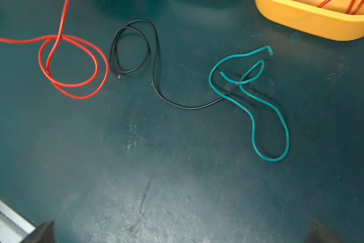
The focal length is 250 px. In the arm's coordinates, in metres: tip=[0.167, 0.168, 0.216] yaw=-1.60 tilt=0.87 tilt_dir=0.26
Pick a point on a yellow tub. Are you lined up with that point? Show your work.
Yellow tub: at (315, 23)
Spot straight below the gripper: (238, 208)
Error right in the picture ~ 0.099 m
Error up in the picture ~ 0.172 m
Picture right, in the arm's axes = (cos(yaw), sin(yaw)) = (cos(-1.60), sin(-1.60)) = (-0.029, -1.000)
Picture up, in the arm's axes = (-sin(yaw), cos(yaw)) = (1.000, -0.029)
Move = error right * picture right + error up * picture up = 0.099 * (-0.029, -1.000) + 0.172 * (1.000, -0.029) = (0.169, -0.104) m
New position = tip + move = (0.167, 0.168) + (0.169, -0.104) = (0.336, 0.064) m
Distance to move = sqrt(0.169**2 + (-0.104)**2) = 0.198 m
Lined up (within 0.02 m)? 0.198 >= 0.02, so no
